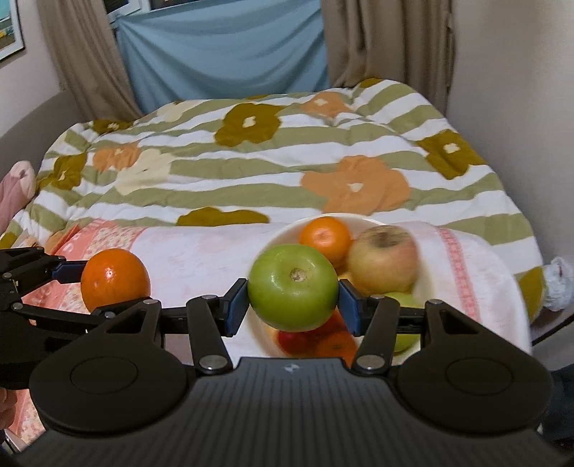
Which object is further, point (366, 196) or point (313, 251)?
point (366, 196)

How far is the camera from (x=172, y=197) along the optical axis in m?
0.749

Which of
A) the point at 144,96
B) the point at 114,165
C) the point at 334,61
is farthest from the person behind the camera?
the point at 144,96

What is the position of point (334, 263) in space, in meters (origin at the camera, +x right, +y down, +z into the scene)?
(0.047, 0.043, 0.277)

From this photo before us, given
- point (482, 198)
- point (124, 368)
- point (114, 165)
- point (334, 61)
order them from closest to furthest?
point (124, 368)
point (482, 198)
point (114, 165)
point (334, 61)

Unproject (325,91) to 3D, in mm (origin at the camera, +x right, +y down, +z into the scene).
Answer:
(157, -587, 1100)

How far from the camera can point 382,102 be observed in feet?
3.040

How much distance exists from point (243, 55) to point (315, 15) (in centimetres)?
43.2

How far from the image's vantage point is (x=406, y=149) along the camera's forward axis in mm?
712

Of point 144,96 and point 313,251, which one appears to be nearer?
point 313,251

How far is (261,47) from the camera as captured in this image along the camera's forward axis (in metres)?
1.184

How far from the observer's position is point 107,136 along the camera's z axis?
106.9 centimetres

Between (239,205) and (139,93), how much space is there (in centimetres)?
125.9

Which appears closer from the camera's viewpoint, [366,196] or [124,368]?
[124,368]

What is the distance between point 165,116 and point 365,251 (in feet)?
4.041

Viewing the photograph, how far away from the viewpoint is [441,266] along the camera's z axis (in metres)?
0.283

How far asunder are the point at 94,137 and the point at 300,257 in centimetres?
141.9

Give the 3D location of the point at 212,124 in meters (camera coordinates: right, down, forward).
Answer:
(-0.303, -0.381, 0.962)

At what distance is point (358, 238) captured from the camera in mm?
258

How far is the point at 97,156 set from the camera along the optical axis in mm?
878

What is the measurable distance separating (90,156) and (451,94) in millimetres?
1702

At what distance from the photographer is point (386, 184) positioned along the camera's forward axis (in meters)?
0.644

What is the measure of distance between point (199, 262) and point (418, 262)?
0.847 feet
